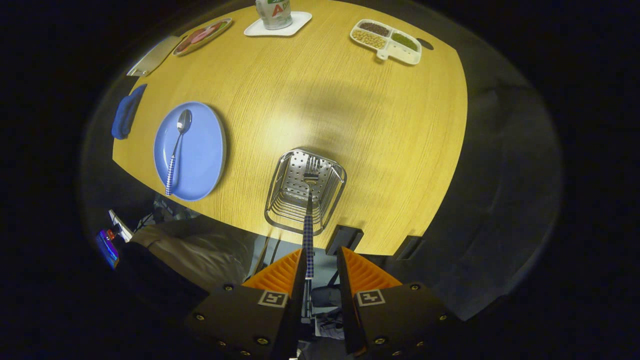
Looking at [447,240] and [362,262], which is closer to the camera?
[362,262]

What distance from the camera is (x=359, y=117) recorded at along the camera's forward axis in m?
0.246

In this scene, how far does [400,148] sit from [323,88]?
0.179 metres

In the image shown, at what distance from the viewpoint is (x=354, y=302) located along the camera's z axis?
0.064m

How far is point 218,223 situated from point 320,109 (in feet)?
1.646

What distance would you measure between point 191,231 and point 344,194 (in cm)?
47.9

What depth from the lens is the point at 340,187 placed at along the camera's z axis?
0.894 ft

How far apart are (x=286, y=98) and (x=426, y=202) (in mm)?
352

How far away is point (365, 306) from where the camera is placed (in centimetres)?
5.5

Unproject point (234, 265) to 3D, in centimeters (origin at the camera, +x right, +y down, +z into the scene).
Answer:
(-24.1, 24.4, 34.4)

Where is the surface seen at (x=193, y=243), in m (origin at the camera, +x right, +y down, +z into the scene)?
(-0.345, 0.172, 0.305)

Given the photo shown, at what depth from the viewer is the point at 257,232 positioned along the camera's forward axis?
0.975 feet

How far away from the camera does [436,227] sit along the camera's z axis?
0.963ft

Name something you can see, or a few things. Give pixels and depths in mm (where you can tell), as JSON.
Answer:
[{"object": "divided snack tray", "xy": [386, 41]}, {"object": "spoon", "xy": [171, 172]}, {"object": "fork", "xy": [309, 219]}, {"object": "blue plate", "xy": [200, 165], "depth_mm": 246}, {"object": "wire cutlery holder", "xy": [305, 190]}, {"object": "wooden table", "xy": [380, 150], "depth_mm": 262}]

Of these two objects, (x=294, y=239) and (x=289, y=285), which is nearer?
(x=289, y=285)

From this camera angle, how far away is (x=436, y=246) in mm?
273

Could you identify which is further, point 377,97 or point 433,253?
point 433,253

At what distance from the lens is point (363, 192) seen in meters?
0.281
